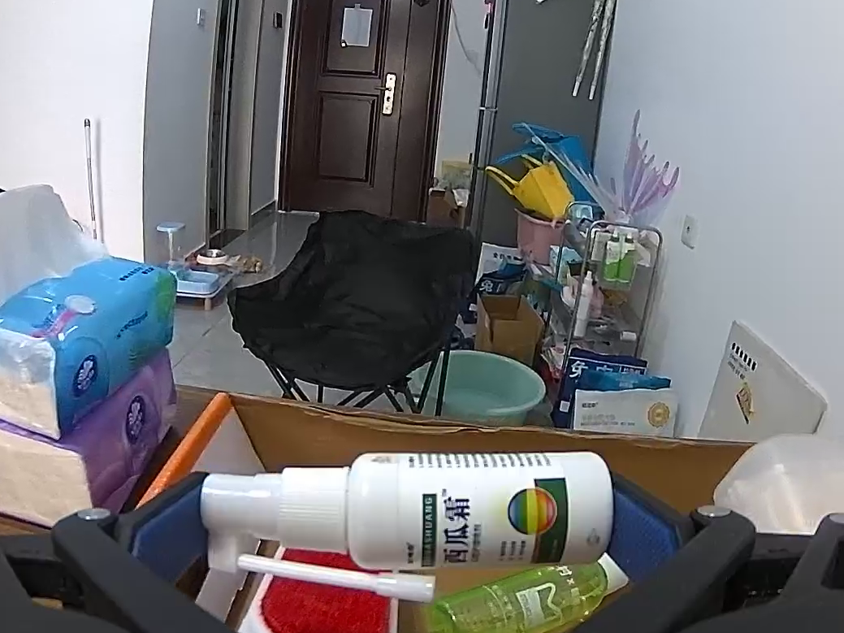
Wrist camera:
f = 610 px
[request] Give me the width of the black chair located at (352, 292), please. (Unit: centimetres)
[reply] About 55.6 cm.
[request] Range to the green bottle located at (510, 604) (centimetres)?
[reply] Its depth is about 24.9 cm.
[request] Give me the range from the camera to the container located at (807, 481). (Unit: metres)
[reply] Roughly 0.157 m from the viewpoint.
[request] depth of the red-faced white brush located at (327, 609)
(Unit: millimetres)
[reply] The camera is 207 mm from the red-faced white brush located at (327, 609).
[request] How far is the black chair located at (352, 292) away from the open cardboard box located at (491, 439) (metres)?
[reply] Looks like 1.349 m.
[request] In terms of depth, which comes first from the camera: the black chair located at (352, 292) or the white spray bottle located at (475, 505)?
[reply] That would be the white spray bottle.
